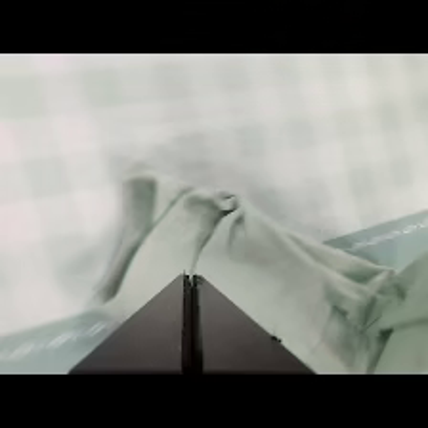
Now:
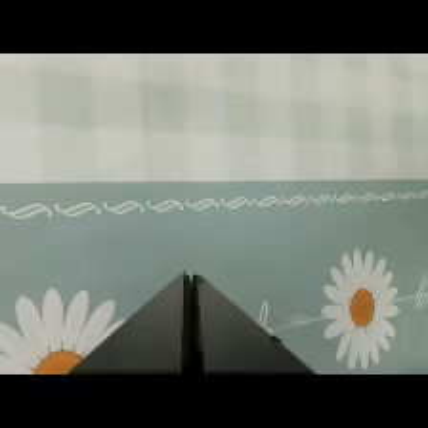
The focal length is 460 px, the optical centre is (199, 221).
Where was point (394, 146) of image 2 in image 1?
[357, 200]
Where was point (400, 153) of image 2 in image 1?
[364, 205]
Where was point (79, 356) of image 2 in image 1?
out of view
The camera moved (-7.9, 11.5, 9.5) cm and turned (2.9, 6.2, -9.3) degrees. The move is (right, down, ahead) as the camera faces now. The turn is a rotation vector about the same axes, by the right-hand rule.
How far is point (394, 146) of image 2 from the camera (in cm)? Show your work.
Match in image 1: (357, 200)
Lens distortion: small
With the camera's turn undone = (357, 200) rotated by (-2.9, -6.2, 9.3) degrees = (303, 245)
Disparity in y = 245 - 146 = 99 px
Pixels from centre = 245 - 221 = 24 px
Depth = (focal length * move down - pixels from centre * move ahead) / disparity = (460 * 11.5 - 24 * 9.5) / 99 = (5290 - 228) / 99 = 5062 / 99 = 51.1 cm
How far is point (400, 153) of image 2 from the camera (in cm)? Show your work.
Match in image 1: (364, 205)
Lens distortion: small
With the camera's turn undone = (364, 205) rotated by (-2.9, -6.2, 9.3) degrees = (309, 250)
Disparity in y = 250 - 153 = 97 px
Pixels from centre = 250 - 221 = 29 px
Depth = (focal length * move down - pixels from centre * move ahead) / disparity = (460 * 11.5 - 29 * 9.5) / 97 = (5290 - 275.5) / 97 = 5014.5 / 97 = 51.7 cm
